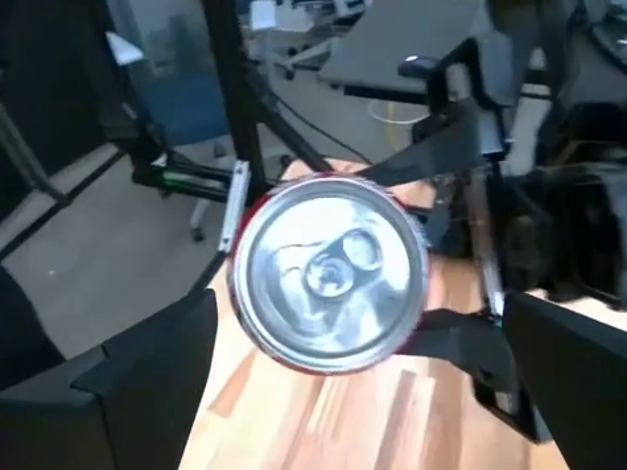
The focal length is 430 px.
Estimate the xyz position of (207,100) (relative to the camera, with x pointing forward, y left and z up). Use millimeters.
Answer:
(1804, 440, 562)

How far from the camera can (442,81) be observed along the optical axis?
0.733ft

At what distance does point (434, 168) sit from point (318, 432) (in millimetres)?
407

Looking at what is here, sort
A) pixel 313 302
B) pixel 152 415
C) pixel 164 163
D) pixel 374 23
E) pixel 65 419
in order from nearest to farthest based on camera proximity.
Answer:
pixel 65 419
pixel 152 415
pixel 313 302
pixel 164 163
pixel 374 23

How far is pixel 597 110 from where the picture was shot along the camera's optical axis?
241 millimetres

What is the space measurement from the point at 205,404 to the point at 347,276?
0.46 m

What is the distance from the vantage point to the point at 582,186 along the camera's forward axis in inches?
6.92

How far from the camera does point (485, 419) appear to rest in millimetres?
498

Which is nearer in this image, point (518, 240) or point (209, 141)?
point (518, 240)

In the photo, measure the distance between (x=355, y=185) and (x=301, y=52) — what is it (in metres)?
3.29

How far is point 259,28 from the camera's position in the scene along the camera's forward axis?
163.2cm

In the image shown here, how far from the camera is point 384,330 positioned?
0.471 ft

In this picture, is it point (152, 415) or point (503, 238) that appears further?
point (503, 238)

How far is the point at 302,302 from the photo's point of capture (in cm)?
14.6

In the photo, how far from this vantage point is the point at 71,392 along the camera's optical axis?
0.06 m

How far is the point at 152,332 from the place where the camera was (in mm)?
80

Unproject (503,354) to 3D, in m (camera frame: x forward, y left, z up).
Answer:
(0.197, -0.090, -0.056)

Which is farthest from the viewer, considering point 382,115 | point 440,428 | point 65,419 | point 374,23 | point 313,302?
point 382,115

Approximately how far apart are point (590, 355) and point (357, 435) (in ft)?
1.55

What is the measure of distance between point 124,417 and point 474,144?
17.7 centimetres

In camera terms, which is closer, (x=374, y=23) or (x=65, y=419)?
(x=65, y=419)

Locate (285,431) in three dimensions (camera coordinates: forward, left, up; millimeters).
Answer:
(508, 32, -233)

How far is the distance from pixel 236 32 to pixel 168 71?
1.56 metres
